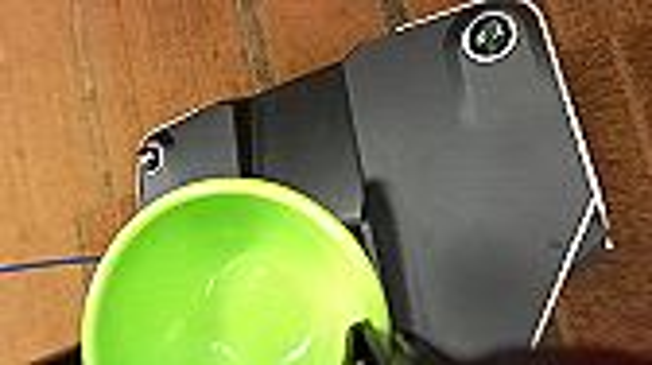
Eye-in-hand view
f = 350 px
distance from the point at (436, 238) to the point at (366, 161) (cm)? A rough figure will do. It's about 12 cm.
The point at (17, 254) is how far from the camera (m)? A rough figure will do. Somewhere near 1.24 m.
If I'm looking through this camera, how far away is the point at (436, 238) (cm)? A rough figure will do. I'd say 41 cm.
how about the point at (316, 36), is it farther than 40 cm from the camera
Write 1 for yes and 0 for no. 1
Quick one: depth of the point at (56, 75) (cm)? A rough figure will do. I'd say 114 cm.
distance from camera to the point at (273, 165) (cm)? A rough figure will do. Approximately 55 cm.
